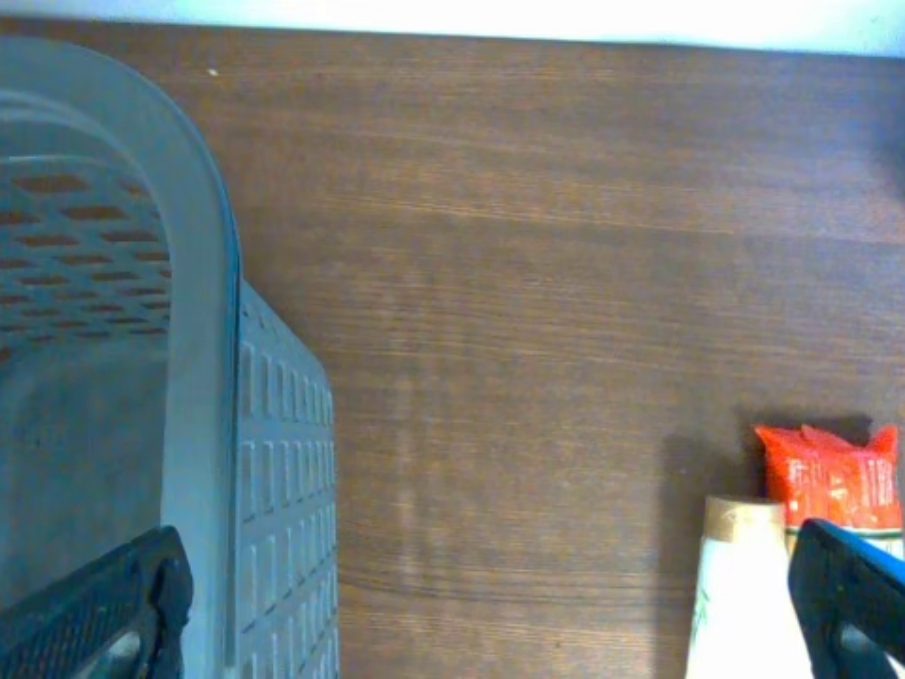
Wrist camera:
Operator: How should I move, left or right, to get my gripper in line with the grey plastic basket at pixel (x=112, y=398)?
Robot: Left.
Operator: How far apart sideways are the gripper tips and the red-topped packet, and in what direction? Give it in cm. Roughly is fine.
Robot: 21 centimetres to the right.
Operator: Find the distance between the grey plastic basket and the camera. Give it in cm. Roughly is fine.
Robot: Roughly 43 centimetres.
Operator: Looking down the gripper's axis, how far ahead of the tips is the red-topped packet? Give it in cm. Roughly is fine.
Robot: Roughly 23 centimetres.
